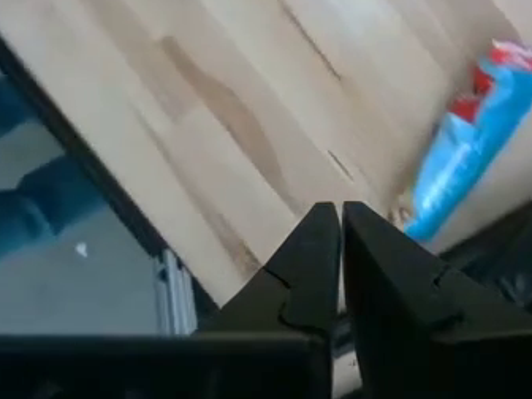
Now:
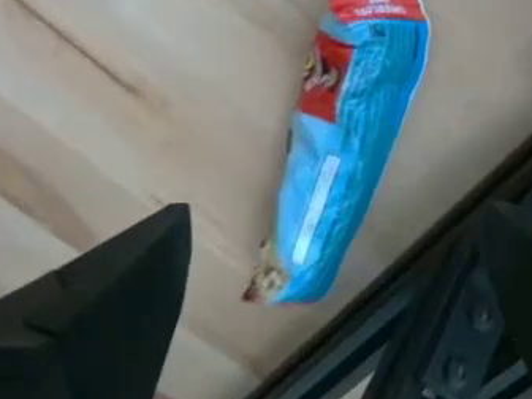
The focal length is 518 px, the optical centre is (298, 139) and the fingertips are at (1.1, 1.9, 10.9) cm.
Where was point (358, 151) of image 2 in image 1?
[481, 145]
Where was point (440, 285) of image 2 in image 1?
[503, 252]
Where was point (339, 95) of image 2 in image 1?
[479, 108]
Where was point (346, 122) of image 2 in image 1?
[480, 125]
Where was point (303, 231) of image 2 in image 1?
[432, 189]
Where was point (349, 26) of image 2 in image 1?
[496, 69]
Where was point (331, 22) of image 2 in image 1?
[486, 64]
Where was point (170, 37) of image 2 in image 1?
[373, 50]
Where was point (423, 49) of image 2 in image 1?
out of view
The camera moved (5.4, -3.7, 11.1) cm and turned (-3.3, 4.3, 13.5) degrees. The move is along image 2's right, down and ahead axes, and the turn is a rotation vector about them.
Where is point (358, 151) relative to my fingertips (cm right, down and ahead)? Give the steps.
Same point in image 1: (481, 145)
Lens distortion: small
Corrected for the turn = (481, 145) rotated by (3.3, -4.3, -13.5) degrees = (432, 78)
Disparity in x = 432 - 358 = 74 px
Pixels from centre = 432 - 298 = 134 px
Depth = (focal length × move right - pixels from centre × move ahead) / disparity = (518 × 5.4 - 134 × 11.1) / 74 = (2797.2 - 1487.4) / 74 = 1309.8 / 74 = 17.7 cm
Right of the camera = (x - centre x) × depth / focal length = (358 - 298) × 17.7 / 518 = 2.1 cm
Down from the camera = (y - centre y) × depth / focal length = (151 - 139) × 17.7 / 518 = 0.4 cm
From the fingertips = (right, down, depth) - fingertips = (2.1, 0.4, 17.7) - (1.1, 1.9, 10.9) = (1.0, -1.5, 6.8) cm
If I closed now, would that point be between the fingertips? no
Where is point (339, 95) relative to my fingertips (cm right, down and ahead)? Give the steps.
Same point in image 1: (479, 108)
Lens distortion: small
Corrected for the turn = (479, 108) rotated by (3.3, -4.3, -13.5) degrees = (422, 43)
Disparity in x = 422 - 339 = 83 px
Pixels from centre = 422 - 298 = 124 px
Depth = (focal length × move right - pixels from centre × move ahead) / disparity = (518 × 5.4 - 124 × 11.1) / 83 = (2797.2 - 1376.4) / 83 = 1420.8 / 83 = 17.1 cm
Right of the camera = (x - centre x) × depth / focal length = (339 - 298) × 17.1 / 518 = 1.4 cm
Down from the camera = (y - centre y) × depth / focal length = (95 - 139) × 17.1 / 518 = -1.5 cm
From the fingertips = (right, down, depth) - fingertips = (1.4, -1.5, 17.1) - (1.1, 1.9, 10.9) = (0.3, -3.4, 6.2) cm
If I closed now, would that point be between the fingertips? no
